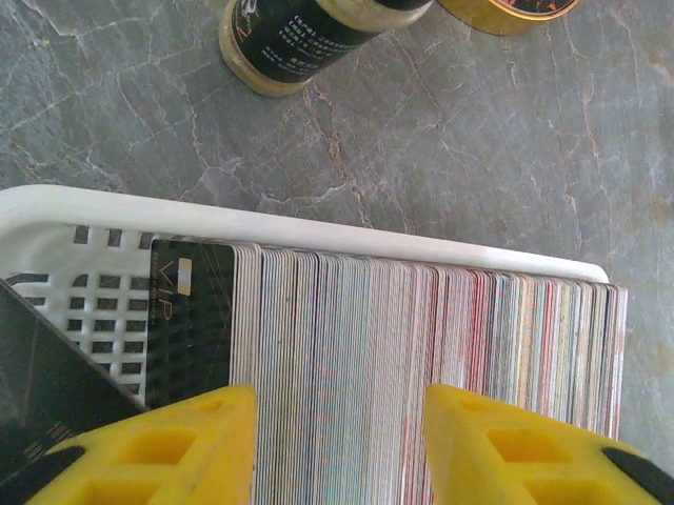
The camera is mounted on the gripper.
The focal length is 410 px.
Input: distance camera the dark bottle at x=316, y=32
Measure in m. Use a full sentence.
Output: In camera coordinates, the dark bottle at x=316, y=32 has a depth of 0.113 metres.
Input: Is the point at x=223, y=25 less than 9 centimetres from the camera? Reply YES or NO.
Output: NO
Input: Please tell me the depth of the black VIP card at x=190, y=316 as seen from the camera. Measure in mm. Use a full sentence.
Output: The distance from the camera to the black VIP card at x=190, y=316 is 109 millimetres.
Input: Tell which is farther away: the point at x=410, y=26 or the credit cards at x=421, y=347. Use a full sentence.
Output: When the point at x=410, y=26 and the credit cards at x=421, y=347 are compared by camera distance, the farther is the point at x=410, y=26.
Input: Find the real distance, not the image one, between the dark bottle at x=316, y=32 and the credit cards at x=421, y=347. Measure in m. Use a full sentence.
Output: The distance separating the dark bottle at x=316, y=32 and the credit cards at x=421, y=347 is roughly 0.101 metres.
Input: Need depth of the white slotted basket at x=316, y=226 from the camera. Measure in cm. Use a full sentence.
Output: Seen from the camera, the white slotted basket at x=316, y=226 lies at a depth of 13.0 centimetres.
